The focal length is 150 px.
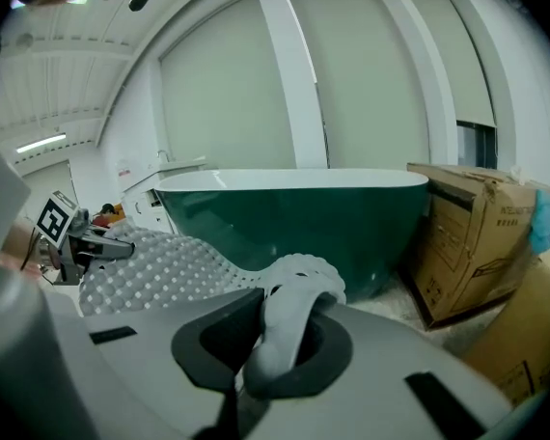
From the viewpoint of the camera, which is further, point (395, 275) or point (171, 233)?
point (171, 233)

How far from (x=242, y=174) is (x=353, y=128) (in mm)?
876

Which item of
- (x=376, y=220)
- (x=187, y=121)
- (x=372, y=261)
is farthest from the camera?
(x=187, y=121)

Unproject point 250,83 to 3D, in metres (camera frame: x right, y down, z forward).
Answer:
(-0.197, -1.133, 0.930)

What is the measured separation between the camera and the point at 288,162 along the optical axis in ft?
3.653

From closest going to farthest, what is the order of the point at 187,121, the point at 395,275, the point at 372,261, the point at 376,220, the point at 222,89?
the point at 376,220 < the point at 372,261 < the point at 395,275 < the point at 222,89 < the point at 187,121

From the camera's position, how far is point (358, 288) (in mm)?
498

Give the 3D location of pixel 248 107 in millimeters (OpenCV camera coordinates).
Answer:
(-217, -941, 1026)

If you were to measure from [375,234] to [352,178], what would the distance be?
484mm

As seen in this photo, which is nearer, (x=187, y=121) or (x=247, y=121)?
(x=247, y=121)

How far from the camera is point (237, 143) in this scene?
1.189 metres

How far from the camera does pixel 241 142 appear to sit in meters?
1.174

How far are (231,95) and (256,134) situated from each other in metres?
0.463

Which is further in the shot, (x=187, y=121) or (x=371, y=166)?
(x=187, y=121)

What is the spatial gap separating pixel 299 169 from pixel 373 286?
0.757 metres

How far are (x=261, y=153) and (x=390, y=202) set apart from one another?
107.1cm

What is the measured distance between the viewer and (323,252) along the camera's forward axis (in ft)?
1.367

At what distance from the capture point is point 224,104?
3.529 ft

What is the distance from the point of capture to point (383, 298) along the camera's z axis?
0.532 meters

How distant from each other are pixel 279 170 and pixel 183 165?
76.1 centimetres

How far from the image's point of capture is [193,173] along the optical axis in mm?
944

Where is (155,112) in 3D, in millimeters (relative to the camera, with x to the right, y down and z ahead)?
(-1471, -1336, 1233)

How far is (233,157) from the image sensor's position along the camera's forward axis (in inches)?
49.64
